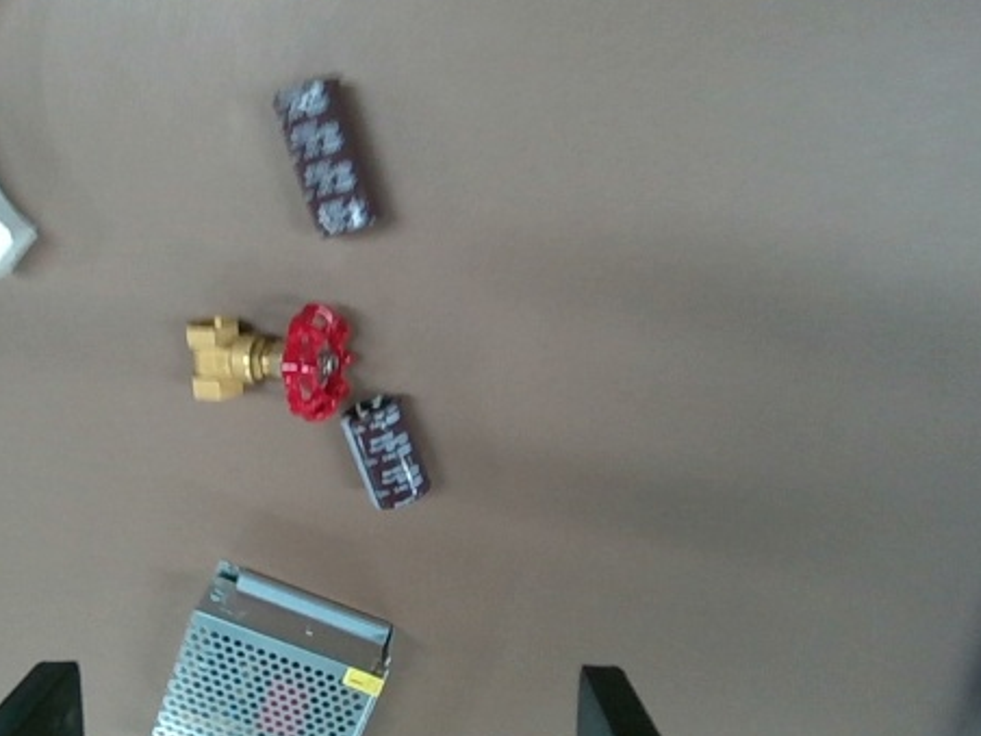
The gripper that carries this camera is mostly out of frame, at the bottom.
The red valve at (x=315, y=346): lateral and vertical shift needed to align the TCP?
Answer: Left 0.7 inches, up 2.6 inches
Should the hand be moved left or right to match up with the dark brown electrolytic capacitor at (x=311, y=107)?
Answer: Left
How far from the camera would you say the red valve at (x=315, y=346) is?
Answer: 14.1 inches
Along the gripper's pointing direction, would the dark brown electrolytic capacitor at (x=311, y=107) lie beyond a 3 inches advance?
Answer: Yes
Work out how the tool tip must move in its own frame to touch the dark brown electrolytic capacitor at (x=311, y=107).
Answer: Left 0.7 inches, up 6.4 inches, forward 7.4 inches
